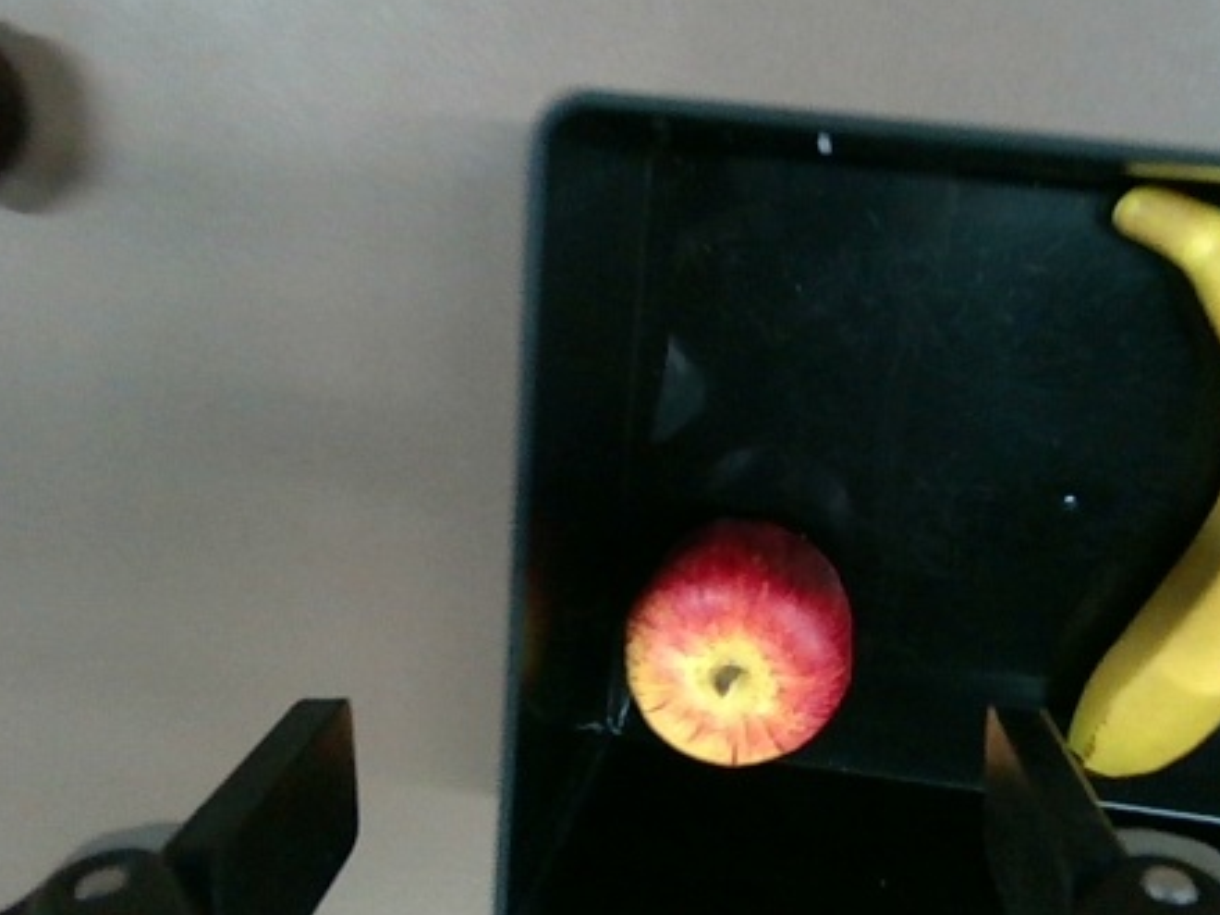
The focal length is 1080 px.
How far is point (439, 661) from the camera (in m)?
0.399
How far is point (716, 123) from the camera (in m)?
0.264
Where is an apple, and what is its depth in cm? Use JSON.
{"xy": [738, 641], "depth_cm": 31.3}
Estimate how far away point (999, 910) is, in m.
0.331
